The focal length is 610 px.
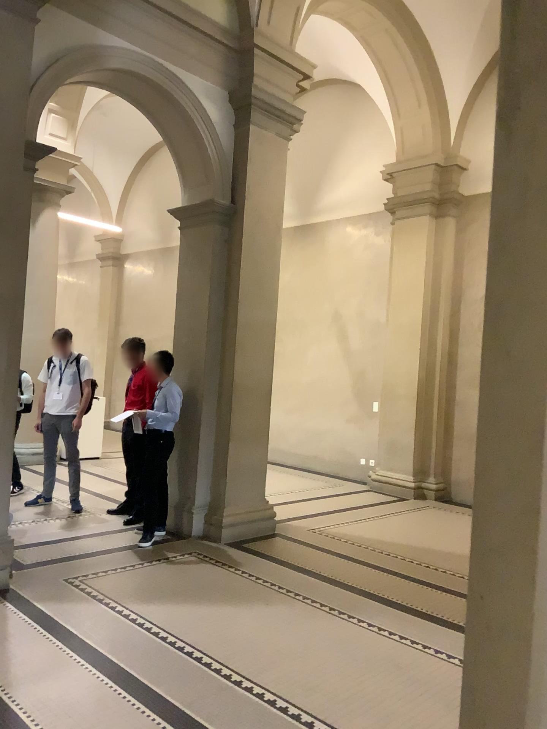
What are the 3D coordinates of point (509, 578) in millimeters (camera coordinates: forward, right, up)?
(1157, 451, -421)

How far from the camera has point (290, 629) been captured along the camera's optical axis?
3760 millimetres

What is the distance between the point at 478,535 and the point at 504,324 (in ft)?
1.40

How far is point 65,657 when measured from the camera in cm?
321

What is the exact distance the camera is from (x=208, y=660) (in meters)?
3.27

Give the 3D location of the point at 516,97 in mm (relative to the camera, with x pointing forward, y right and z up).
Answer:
(1227, 490, 523)

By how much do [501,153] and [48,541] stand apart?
480 centimetres

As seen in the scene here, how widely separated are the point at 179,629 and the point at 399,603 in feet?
5.14

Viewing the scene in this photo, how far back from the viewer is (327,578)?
473cm

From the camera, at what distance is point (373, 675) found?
3236mm

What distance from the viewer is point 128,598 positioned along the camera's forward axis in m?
4.03

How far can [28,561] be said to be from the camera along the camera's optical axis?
4.57m

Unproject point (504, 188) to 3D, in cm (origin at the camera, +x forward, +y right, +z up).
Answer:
(123, 47, 34)

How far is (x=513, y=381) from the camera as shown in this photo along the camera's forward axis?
118cm

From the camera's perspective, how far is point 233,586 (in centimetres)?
442

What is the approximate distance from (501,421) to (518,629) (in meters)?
0.38
